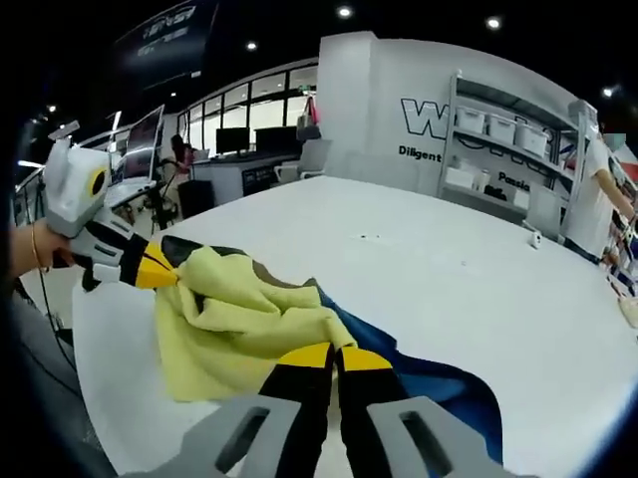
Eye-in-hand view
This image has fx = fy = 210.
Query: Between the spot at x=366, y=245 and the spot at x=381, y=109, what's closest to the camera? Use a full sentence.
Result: Between the spot at x=366, y=245 and the spot at x=381, y=109, the one closer to the camera is the spot at x=366, y=245.
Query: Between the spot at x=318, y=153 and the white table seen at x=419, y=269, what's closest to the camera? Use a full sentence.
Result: Between the spot at x=318, y=153 and the white table seen at x=419, y=269, the one closer to the camera is the white table seen at x=419, y=269.
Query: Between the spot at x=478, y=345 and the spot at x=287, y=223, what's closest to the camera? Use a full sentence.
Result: Between the spot at x=478, y=345 and the spot at x=287, y=223, the one closer to the camera is the spot at x=478, y=345.
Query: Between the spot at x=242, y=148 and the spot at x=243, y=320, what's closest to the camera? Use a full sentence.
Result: Between the spot at x=242, y=148 and the spot at x=243, y=320, the one closer to the camera is the spot at x=243, y=320.
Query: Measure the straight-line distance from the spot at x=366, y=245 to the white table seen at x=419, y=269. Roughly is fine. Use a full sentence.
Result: Measured in 3D, the distance from the spot at x=366, y=245 to the white table seen at x=419, y=269 is 12 cm.
